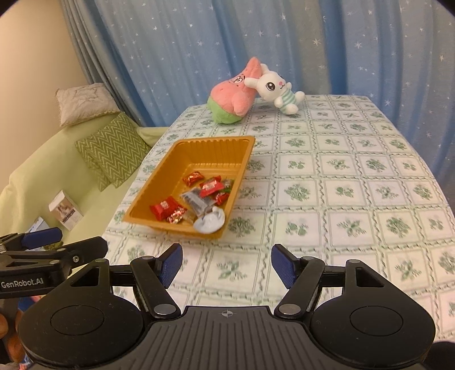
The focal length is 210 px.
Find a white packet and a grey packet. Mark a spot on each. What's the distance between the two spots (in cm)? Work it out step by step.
White packet: at (210, 222), depth ≈ 30.9 cm
Grey packet: at (196, 201), depth ≈ 42.8 cm
Offset in the image plane ≈ 4.7 cm
Depth offset = 42.8 - 30.9 = 11.9 cm
Straight-line distance = √(offset in the image plane² + depth offset²) = √(4.7² + 11.9²) = 12.8 cm
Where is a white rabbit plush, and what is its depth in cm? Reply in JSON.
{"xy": [277, 88], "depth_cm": 58.9}
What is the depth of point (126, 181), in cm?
121.5
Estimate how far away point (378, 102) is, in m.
0.688
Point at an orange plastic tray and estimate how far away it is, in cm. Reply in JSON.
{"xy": [171, 159], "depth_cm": 51.1}
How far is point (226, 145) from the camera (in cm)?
50.3
